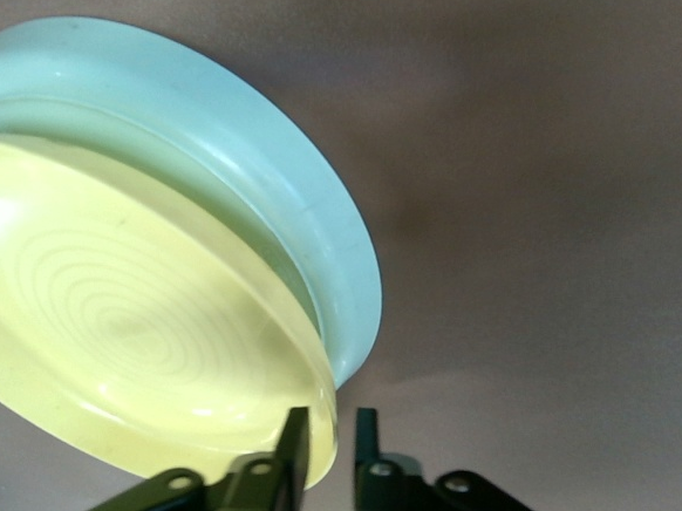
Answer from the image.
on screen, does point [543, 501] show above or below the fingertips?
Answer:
In the image, point [543, 501] is below the fingertips.
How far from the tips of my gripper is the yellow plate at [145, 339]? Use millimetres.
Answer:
Around 83 mm, I'd say.
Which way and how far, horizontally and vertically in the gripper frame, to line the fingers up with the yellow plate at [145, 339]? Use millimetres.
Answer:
The gripper should go 75 mm left and 31 mm up.
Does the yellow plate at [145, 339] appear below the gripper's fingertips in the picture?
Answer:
No.
